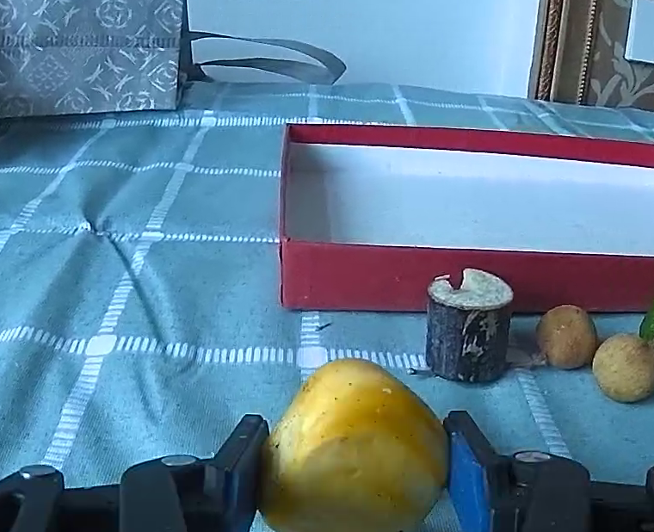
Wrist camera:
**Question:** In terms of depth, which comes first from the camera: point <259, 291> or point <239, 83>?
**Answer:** Point <259, 291>.

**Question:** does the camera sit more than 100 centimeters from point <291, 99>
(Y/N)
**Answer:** N.

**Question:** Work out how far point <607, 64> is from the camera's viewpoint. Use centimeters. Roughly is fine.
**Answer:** 76 centimeters.

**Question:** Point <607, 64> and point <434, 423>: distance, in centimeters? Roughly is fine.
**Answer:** 78 centimeters.

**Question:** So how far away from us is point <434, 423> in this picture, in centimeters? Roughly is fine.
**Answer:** 13 centimeters.

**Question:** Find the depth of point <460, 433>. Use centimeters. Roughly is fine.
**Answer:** 13 centimeters.

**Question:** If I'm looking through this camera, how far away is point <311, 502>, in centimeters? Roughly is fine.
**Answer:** 12 centimeters.

